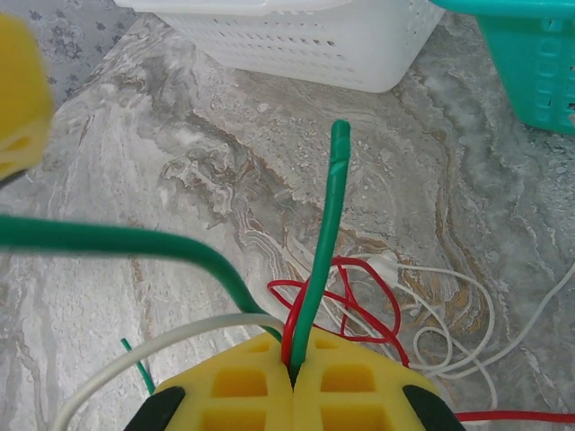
When the spot at (x=56, y=339) and the spot at (x=500, y=55) are compared by distance to the camera, the closer is the spot at (x=500, y=55).
When the spot at (x=201, y=197) and the spot at (x=287, y=380) are compared by distance to the camera, the closer is the spot at (x=287, y=380).
When the spot at (x=458, y=207) and the spot at (x=202, y=151) are compared by distance to the camera, the closer is the spot at (x=458, y=207).
As far as I can tell, the spot at (x=287, y=84) is 30cm from the camera.
Going straight from the spot at (x=458, y=207) to the spot at (x=56, y=339) covers 31cm.
The distance from the spot at (x=201, y=197) to the spot at (x=202, y=151) is 5cm.
